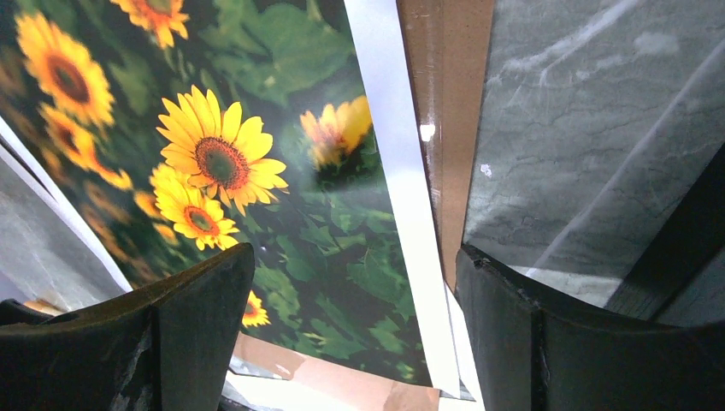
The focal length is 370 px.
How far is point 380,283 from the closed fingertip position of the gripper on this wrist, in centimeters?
3.7

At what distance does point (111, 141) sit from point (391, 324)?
0.182 m

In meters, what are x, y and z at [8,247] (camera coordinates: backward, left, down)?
(-0.431, 0.423, 0.051)

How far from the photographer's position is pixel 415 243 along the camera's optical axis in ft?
0.508

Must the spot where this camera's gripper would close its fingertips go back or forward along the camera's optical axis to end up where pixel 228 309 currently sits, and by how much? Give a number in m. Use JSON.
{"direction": "back", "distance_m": 0.027}

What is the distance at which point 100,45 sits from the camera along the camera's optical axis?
162mm

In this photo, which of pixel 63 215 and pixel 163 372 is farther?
pixel 63 215

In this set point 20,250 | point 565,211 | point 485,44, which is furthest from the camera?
point 20,250

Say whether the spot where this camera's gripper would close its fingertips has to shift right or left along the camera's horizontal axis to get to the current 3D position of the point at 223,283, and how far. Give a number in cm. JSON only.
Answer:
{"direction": "left", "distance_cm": 4.0}

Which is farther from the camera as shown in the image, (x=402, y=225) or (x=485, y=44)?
(x=402, y=225)

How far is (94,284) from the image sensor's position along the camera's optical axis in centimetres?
38.4

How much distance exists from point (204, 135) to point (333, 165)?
0.217 feet

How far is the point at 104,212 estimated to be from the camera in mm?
262

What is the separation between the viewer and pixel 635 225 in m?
0.115

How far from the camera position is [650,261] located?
0.385ft

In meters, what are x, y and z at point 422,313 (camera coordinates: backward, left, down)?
(-0.180, -0.026, 0.053)

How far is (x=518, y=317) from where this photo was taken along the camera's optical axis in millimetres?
87

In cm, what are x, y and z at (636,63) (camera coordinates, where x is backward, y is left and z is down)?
(-9.0, -6.6, -3.4)

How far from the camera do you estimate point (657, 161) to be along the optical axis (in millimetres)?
101

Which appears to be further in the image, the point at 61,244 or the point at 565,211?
the point at 61,244

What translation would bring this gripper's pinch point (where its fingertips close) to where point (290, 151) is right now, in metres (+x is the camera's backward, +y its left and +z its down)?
(-0.003, 0.027, -0.040)

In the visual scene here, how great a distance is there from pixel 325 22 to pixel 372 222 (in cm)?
7.8

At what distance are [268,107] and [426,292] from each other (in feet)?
0.344

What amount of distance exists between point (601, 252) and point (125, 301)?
142 millimetres

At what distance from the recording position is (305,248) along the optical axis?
187 mm

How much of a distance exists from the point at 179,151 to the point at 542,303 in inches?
6.84

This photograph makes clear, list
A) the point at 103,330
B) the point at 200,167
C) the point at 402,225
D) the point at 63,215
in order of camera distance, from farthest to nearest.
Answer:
the point at 63,215 → the point at 200,167 → the point at 402,225 → the point at 103,330
